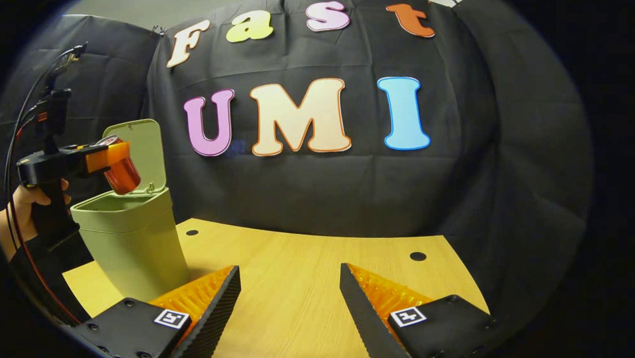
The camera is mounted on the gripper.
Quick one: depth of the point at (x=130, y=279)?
Approximately 8.6 inches

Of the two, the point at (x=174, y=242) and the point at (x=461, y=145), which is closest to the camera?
The point at (x=174, y=242)

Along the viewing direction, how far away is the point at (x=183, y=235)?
Approximately 27.0 inches

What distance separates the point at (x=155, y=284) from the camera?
Approximately 10.1 inches

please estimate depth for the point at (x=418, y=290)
Approximately 16.0 inches

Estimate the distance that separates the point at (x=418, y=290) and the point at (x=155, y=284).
Approximately 23.2 inches

